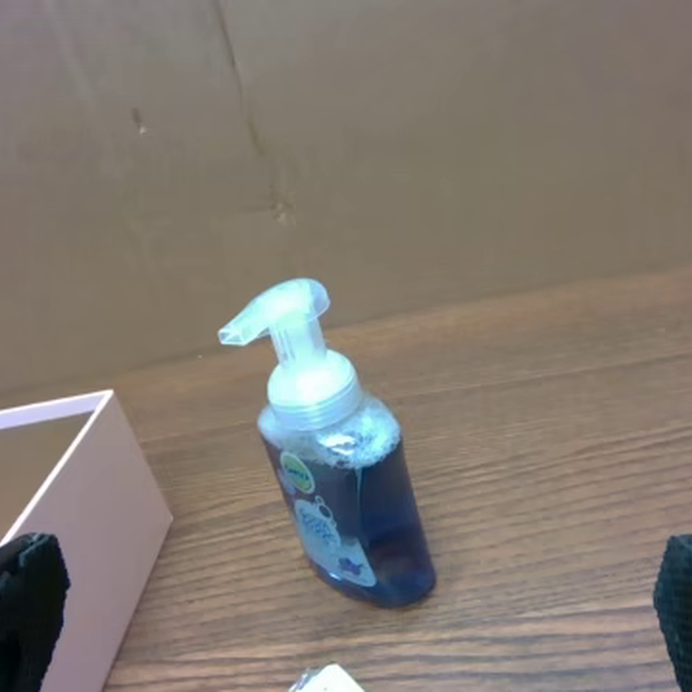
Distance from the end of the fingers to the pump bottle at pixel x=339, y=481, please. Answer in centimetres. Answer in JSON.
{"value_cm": 17.9}
